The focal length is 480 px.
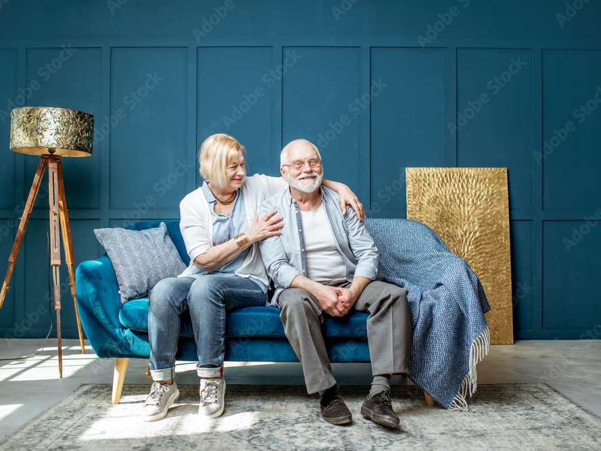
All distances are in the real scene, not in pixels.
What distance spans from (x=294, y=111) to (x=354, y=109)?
1.48 ft

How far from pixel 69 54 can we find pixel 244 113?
1.40 meters

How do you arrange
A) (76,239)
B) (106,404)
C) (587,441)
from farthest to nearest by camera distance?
1. (76,239)
2. (106,404)
3. (587,441)

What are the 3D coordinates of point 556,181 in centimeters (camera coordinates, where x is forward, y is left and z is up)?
(365, -195, 34)

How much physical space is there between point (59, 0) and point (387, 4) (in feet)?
8.11

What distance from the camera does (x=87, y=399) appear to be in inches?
86.7

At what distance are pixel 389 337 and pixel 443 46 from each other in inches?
99.5

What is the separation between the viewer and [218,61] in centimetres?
359

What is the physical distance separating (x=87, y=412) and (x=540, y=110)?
358cm

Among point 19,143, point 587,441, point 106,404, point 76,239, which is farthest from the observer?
point 76,239

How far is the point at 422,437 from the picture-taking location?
1.79 meters

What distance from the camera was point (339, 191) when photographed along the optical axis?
246 cm

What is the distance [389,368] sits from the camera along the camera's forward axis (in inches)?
78.0

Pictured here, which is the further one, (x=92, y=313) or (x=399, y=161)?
(x=399, y=161)

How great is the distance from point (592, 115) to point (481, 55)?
973 mm

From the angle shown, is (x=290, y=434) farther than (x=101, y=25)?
No

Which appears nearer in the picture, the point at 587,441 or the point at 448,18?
the point at 587,441

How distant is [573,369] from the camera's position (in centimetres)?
276

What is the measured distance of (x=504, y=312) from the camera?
353 centimetres

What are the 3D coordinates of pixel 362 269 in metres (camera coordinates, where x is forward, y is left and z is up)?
(2.25, -0.29, -0.21)

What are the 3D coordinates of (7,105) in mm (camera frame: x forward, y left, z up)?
(3609, 2204, 906)

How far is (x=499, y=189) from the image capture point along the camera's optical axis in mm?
3593

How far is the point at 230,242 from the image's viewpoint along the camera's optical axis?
2.25 metres
